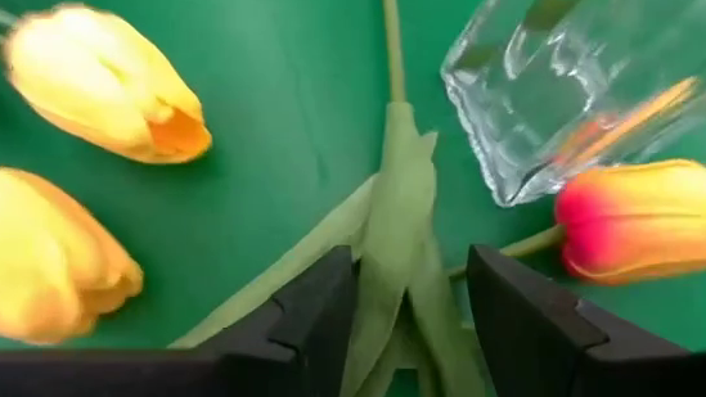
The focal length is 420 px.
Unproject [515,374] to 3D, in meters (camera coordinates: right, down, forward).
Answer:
(0.032, 0.034, 0.080)

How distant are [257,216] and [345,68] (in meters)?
0.055

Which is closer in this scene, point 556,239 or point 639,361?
point 639,361

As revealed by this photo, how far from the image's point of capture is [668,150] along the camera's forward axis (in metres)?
0.129

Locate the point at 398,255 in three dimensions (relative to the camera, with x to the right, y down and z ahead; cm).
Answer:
(1.2, 1.5, 10.9)

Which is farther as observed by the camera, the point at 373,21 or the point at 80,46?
the point at 373,21

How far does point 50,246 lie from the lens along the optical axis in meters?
0.087

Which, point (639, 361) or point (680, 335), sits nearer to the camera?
point (639, 361)

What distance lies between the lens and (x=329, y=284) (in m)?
0.080

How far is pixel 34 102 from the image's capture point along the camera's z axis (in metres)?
0.094

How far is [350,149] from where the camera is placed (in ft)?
0.410

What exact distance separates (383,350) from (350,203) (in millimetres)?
40

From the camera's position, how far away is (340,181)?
0.400ft

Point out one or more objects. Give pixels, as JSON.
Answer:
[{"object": "bottle vase", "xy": [603, 58]}]

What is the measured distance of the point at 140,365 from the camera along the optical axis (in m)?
0.035

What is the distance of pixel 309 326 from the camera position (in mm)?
65

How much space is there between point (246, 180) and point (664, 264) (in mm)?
109

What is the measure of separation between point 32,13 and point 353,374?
0.475 feet
